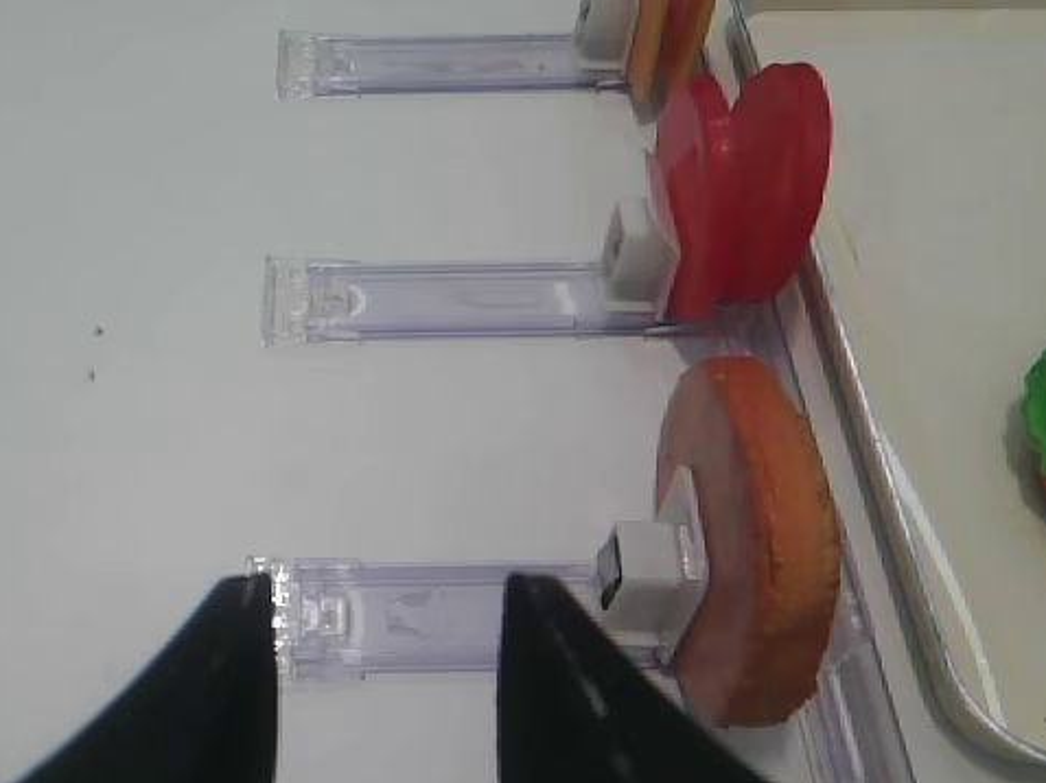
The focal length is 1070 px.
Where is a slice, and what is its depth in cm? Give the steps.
Position in the image: (751, 652)
Endpoints: (733, 356), (767, 724)
Span in pixels = √((767 - 733)² + (724 - 356)²) = 370 px
Real span ≈ 9.0 cm
Distance from the camera = focal length · real span / span in pixels = 1070 · 9.0 / 370 = 26.0 cm
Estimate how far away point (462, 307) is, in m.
0.40
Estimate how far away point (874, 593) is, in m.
0.33
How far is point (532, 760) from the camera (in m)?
0.10
